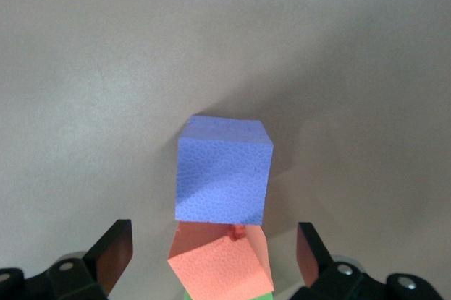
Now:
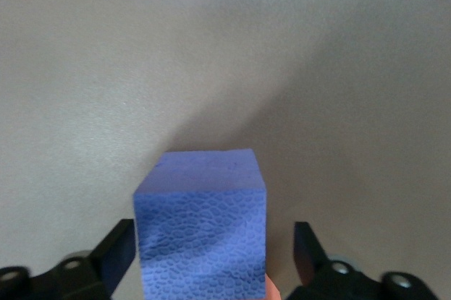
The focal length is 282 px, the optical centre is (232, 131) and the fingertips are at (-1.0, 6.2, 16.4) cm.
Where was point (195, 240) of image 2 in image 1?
[218, 176]
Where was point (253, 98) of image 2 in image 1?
[265, 82]
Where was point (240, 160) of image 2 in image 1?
[252, 126]
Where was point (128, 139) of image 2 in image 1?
[161, 107]
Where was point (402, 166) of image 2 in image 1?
[375, 147]
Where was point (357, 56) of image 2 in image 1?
[351, 58]
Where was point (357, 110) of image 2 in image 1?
[345, 101]
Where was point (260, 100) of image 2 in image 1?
[271, 84]
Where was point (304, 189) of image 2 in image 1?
[296, 157]
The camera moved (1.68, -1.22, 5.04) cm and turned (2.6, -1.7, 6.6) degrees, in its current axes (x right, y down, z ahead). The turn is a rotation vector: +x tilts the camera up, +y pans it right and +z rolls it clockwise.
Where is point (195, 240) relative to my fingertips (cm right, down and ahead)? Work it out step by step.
Match in image 1: (218, 176)
Lens distortion: small
With the camera's turn undone = (218, 176) rotated by (-2.6, 1.7, -6.6) degrees = (232, 190)
Parallax in y = 190 - 240 = -50 px
Pixels from centre = 190 - 131 = 59 px
Depth = (focal length × move down - pixels from centre × move ahead) / parallax = (282 × (-1.22) - 59 × 5.04) / (-50) = (-344.04 - 297.36) / (-50) = -641.4 / (-50) = 12.8 cm
Right of the camera = (x - centre x) × depth / focal length = (195 - 232) × 12.8 / 282 = -1.7 cm
Down from the camera = (y - centre y) × depth / focal length = (240 - 131) × 12.8 / 282 = 4.9 cm
From the fingertips = (right, down, depth) - fingertips = (-1.7, 4.9, 12.8) - (-1.0, 6.2, 16.4) = (-0.7, -1.3, -3.6) cm
Is that point where the fingertips would close? maybe
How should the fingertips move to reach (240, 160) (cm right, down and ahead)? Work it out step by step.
Match in image 1: (252, 126)
Lens distortion: small
With the camera's turn undone = (252, 126) rotated by (-2.6, 1.7, -6.6) degrees = (260, 136)
Parallax in y = 136 - 160 = -24 px
Pixels from centre = 136 - 131 = 5 px
Depth = (focal length × move down - pixels from centre × move ahead) / parallax = (282 × (-1.22) - 5 × 5.04) / (-24) = (-344.04 - 25.2) / (-24) = -369.24 / (-24) = 15.4 cm
Right of the camera = (x - centre x) × depth / focal length = (240 - 232) × 15.4 / 282 = 0.4 cm
Down from the camera = (y - centre y) × depth / focal length = (160 - 131) × 15.4 / 282 = 1.6 cm
From the fingertips = (right, down, depth) - fingertips = (0.4, 1.6, 15.4) - (-1.0, 6.2, 16.4) = (1.4, -4.6, -1.0) cm
Is that point where the fingertips would close? no
